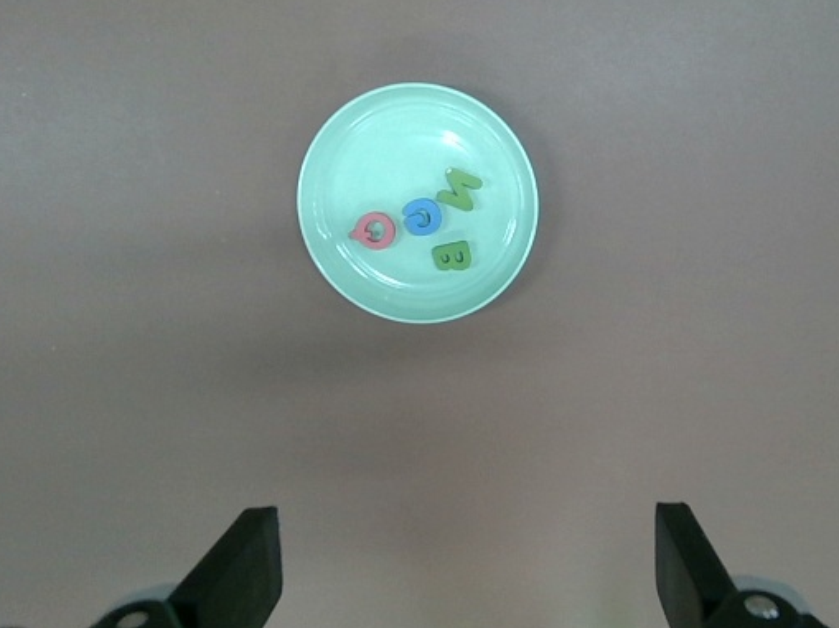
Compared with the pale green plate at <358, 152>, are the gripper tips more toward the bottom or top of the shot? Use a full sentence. The gripper tips are nearer the bottom of the shot than the pale green plate at <358, 152>.
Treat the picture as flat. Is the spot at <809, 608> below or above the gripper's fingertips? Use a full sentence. The spot at <809, 608> appears below the gripper's fingertips in the picture.
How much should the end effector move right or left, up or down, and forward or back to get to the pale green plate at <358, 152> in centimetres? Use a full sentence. Relative to the gripper's fingertips, the pale green plate at <358, 152> is positioned 11.3 centimetres left, 12.7 centimetres up and 38.9 centimetres forward.
